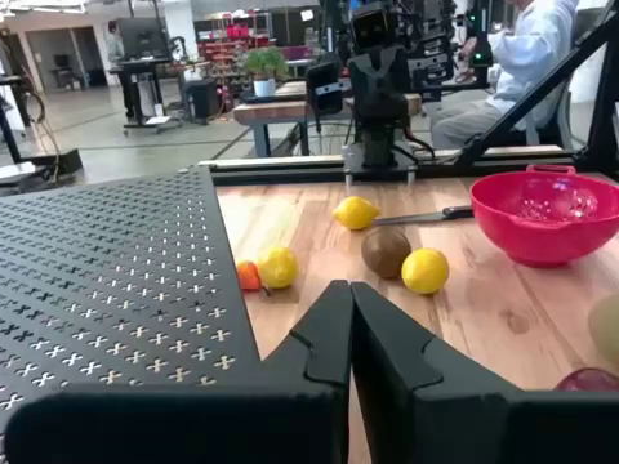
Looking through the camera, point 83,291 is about 20.6 centimetres away.
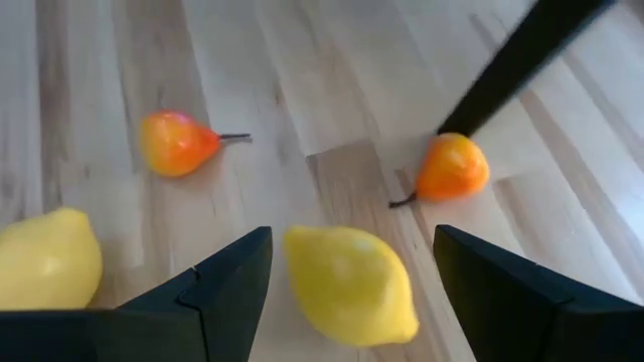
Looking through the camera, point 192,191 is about 16.7 centimetres away.
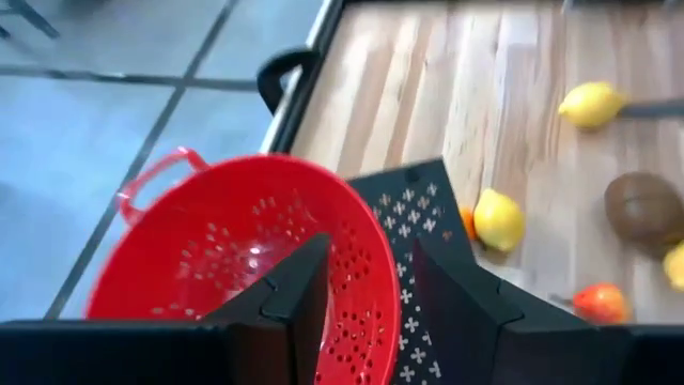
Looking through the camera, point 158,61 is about 218.3 centimetres away.
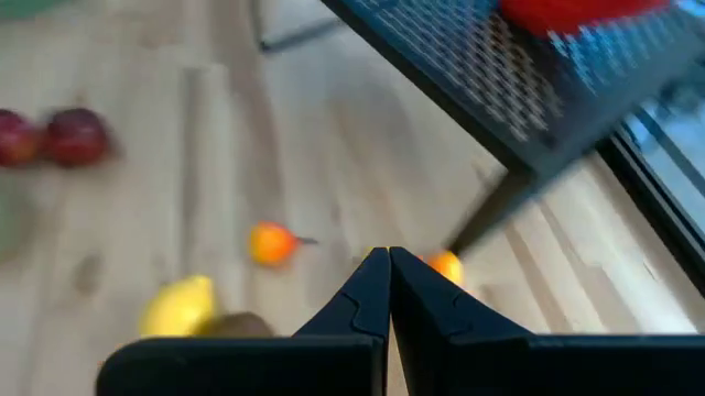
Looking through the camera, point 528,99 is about 19.6 centimetres away.
